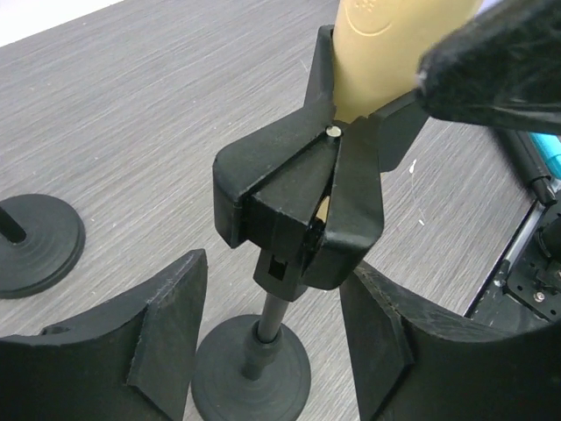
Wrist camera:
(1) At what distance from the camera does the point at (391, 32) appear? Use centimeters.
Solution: Close to 9.3 cm.
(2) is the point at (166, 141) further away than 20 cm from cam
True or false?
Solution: true
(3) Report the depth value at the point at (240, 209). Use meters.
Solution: The depth is 0.084 m.
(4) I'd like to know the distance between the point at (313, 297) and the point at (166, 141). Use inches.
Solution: About 10.6 in, straight-line.
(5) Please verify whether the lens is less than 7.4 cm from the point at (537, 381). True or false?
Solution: true
